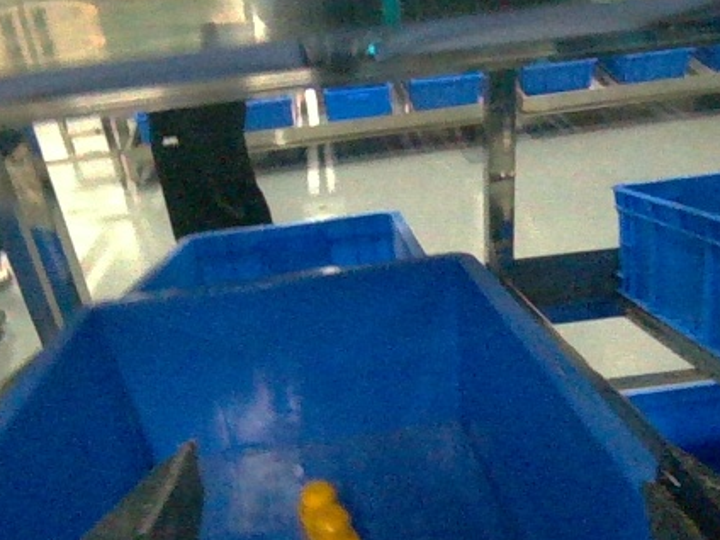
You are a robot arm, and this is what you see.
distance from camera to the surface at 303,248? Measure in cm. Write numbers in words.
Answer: One hundred one centimetres.
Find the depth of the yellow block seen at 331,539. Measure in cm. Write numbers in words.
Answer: Forty-five centimetres.
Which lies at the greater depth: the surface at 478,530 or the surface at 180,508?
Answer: The surface at 478,530.
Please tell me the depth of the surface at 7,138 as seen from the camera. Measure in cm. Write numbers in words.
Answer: Eighty-four centimetres.
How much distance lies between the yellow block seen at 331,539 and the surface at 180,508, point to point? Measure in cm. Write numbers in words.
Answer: Thirty-nine centimetres.
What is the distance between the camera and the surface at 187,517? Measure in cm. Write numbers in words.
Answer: Nine centimetres.
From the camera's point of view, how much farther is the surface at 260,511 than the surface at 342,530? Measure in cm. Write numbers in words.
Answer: Ten centimetres.
